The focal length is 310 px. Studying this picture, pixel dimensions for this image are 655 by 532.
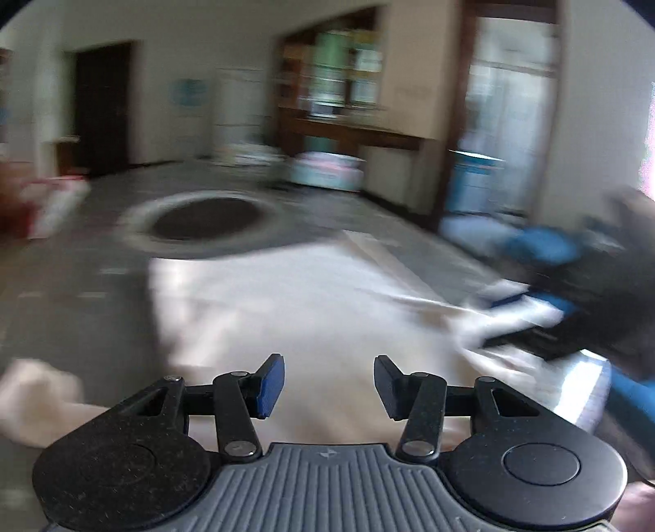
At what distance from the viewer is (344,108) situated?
285.2 cm

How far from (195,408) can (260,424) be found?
0.383 ft

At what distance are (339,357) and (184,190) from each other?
610mm

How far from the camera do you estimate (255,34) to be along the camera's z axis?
3125mm

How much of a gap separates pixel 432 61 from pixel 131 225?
7.734ft

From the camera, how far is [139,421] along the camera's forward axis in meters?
0.062

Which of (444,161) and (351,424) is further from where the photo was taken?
(444,161)

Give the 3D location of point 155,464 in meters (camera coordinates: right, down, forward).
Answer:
(-0.037, 0.038, 0.049)

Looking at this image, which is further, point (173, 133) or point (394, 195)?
point (173, 133)

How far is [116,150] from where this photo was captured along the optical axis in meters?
3.127

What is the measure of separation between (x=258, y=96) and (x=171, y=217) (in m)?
4.182

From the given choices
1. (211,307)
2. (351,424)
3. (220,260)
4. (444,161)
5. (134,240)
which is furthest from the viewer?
(444,161)

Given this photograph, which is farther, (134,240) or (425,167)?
(425,167)

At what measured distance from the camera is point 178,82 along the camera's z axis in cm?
306.1

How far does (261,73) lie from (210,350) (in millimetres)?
4638

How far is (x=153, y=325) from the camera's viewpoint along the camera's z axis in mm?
262

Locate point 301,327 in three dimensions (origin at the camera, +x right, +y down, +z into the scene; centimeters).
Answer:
(-2.7, 3.7, 28.1)

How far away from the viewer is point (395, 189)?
2.490 meters

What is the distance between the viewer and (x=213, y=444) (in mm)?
164

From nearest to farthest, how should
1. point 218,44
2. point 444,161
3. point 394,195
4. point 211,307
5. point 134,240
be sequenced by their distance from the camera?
point 211,307 < point 134,240 < point 444,161 < point 394,195 < point 218,44

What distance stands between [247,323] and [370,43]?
10.278ft

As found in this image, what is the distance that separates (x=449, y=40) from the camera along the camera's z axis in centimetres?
154.5

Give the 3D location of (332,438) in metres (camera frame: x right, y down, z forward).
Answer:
(0.002, 0.101, 0.187)
